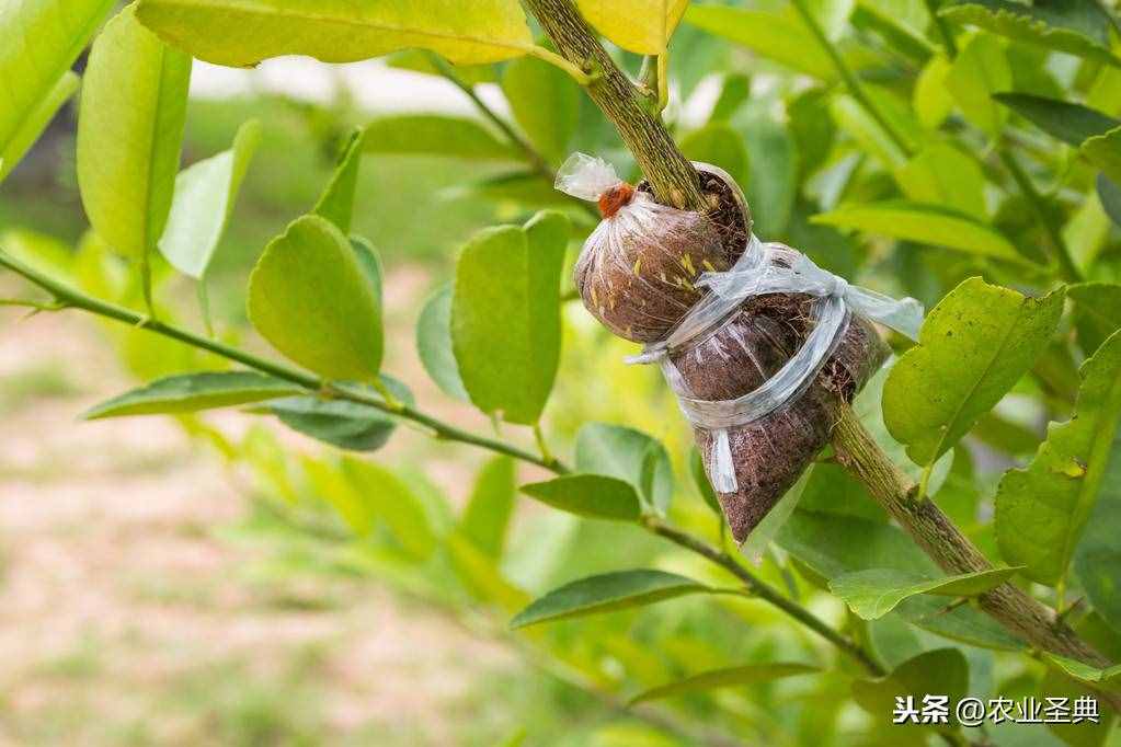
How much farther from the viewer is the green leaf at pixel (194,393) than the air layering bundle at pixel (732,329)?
about 8.7 centimetres

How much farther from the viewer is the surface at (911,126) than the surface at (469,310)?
about 16.7 centimetres

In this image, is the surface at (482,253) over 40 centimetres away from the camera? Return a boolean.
true

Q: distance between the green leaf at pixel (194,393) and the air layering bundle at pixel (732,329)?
about 18.4 centimetres

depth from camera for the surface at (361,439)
about 63.5 centimetres

